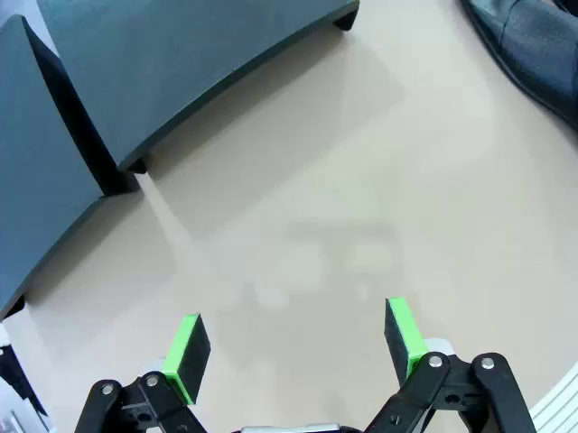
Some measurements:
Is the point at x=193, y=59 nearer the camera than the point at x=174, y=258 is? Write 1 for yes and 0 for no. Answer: 1
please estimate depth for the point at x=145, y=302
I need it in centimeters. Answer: 26.5
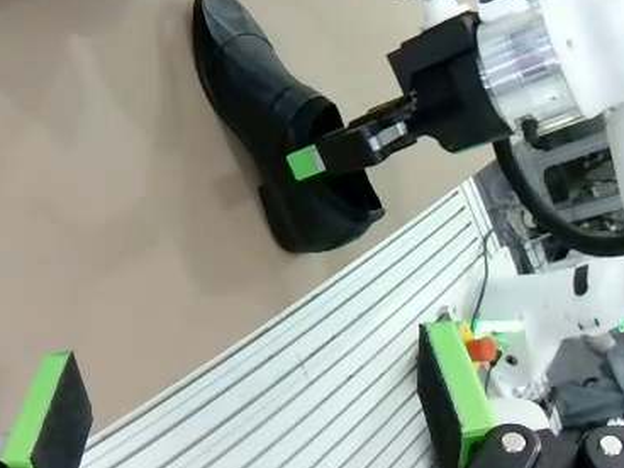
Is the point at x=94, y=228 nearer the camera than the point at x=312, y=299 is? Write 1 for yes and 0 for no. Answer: 1
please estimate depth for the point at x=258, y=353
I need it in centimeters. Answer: 71.4
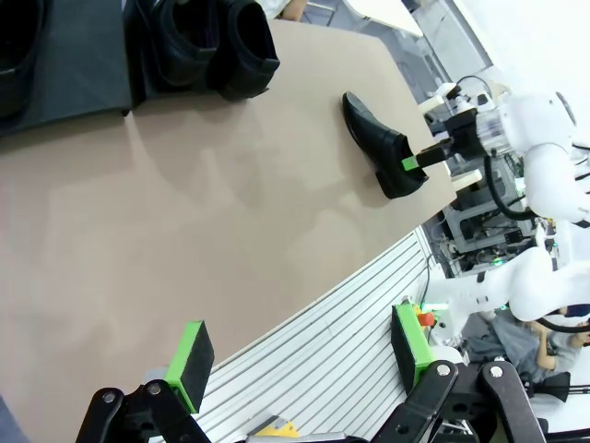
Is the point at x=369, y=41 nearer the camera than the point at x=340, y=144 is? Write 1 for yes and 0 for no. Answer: 0
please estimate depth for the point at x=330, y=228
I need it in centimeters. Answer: 62.2
